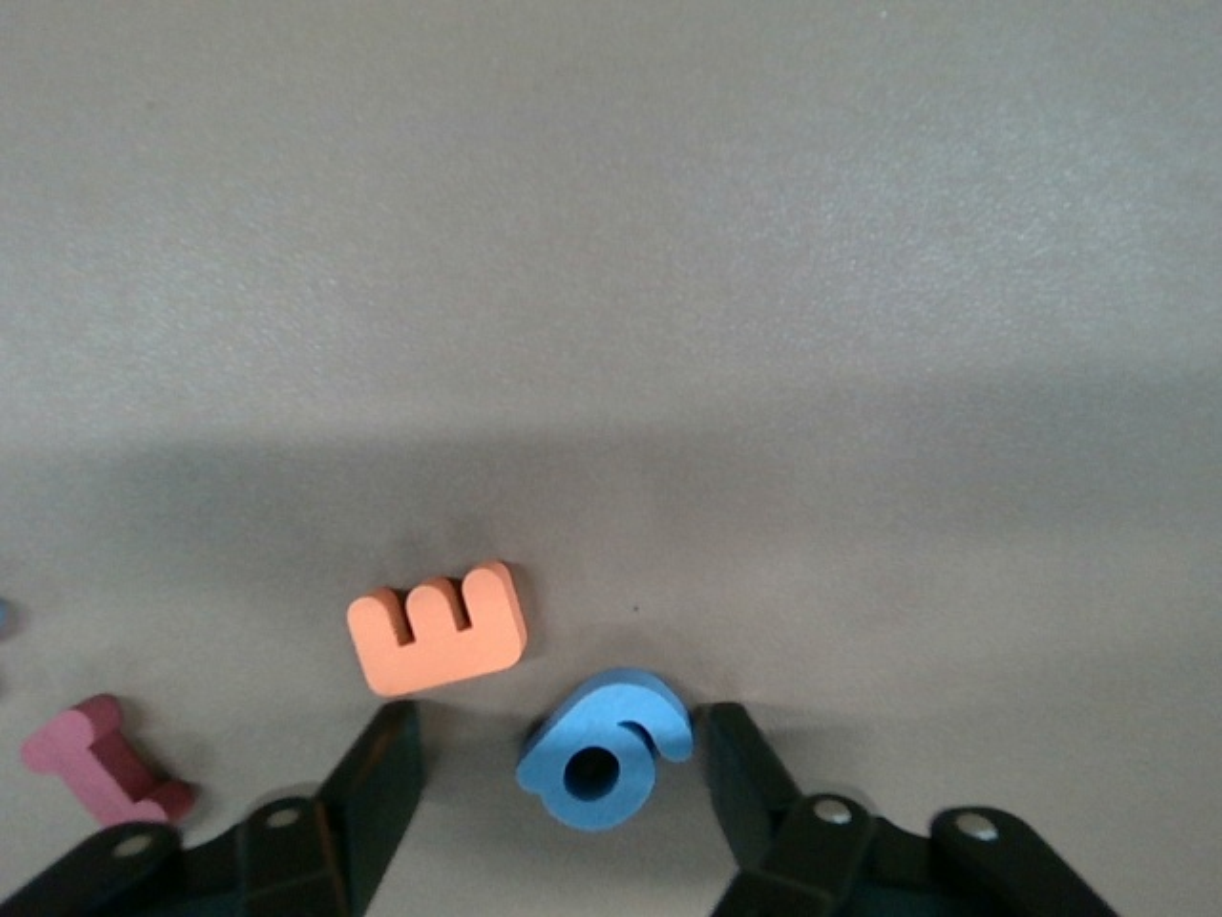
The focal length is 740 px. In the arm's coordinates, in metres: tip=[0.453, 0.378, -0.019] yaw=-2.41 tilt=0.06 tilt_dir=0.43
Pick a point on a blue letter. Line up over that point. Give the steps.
Blue letter: at (602, 751)
Where the gripper would land: (566, 730)
Gap right in the image ≈ 0.009 m
Gap up in the image ≈ 0.001 m
Image right, in the arm's axes = (cos(yaw), sin(yaw)) = (cos(-2.41), sin(-2.41)) = (-0.744, -0.668)
Image up, in the arm's axes = (-sin(yaw), cos(yaw)) = (0.668, -0.744)
Move = gap right × image right + gap up × image up = 0.009 × (-0.744, -0.668) + 0.001 × (0.668, -0.744) = (-0.006, -0.007) m
New position = tip + move = (0.453, 0.378) + (-0.006, -0.007) = (0.447, 0.371) m
Distance to move = √((-0.006)² + (-0.007)²) = 0.009 m
Lined up already (within 0.02 m)? 0.009 < 0.02, so yes
